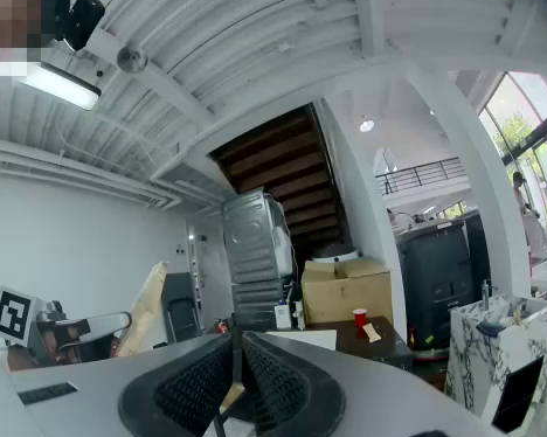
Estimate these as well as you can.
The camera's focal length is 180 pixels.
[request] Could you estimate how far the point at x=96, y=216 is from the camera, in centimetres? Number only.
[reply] 160.2
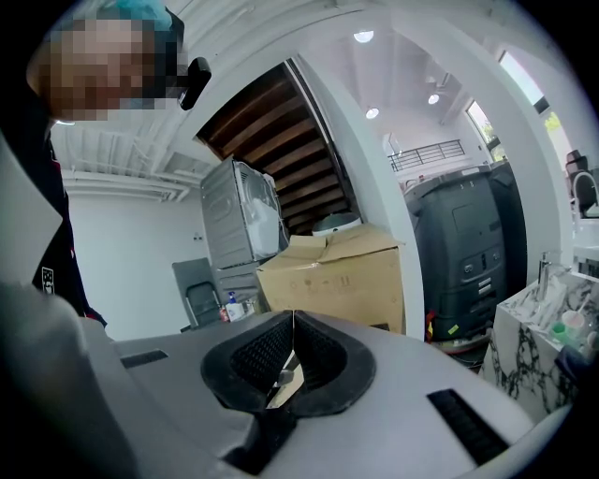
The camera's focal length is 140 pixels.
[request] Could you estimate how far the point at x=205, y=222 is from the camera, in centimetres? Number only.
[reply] 111.3
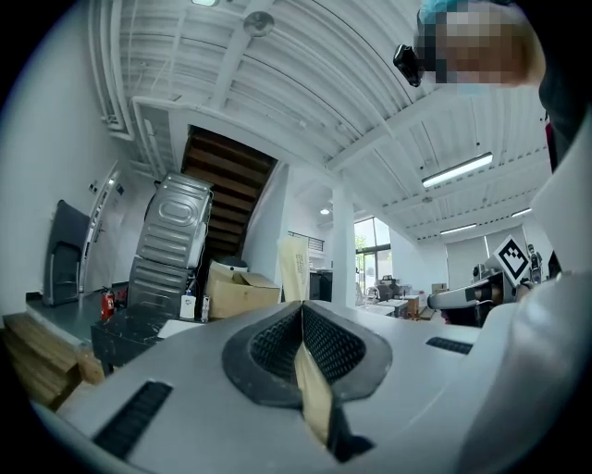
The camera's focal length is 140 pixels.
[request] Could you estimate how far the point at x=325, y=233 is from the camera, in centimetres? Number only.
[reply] 630.2
